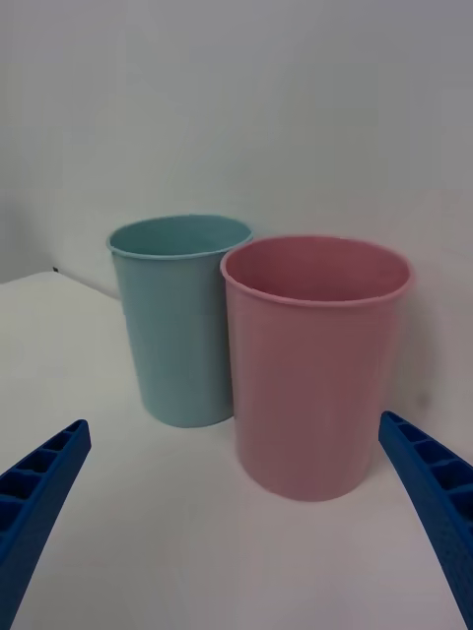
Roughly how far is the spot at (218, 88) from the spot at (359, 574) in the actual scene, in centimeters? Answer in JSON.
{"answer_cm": 51.3}
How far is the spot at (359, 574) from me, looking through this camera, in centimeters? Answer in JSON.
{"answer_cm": 31.5}
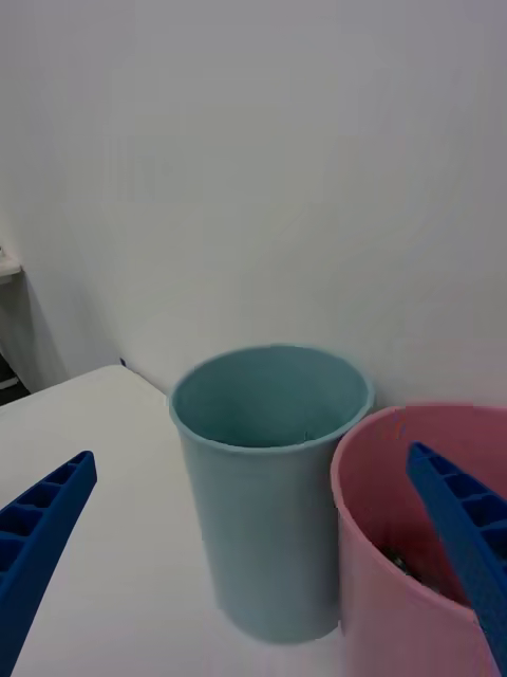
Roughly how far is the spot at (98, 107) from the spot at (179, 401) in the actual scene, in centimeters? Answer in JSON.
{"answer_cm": 51.6}
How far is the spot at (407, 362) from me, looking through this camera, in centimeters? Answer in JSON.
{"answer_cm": 35.5}
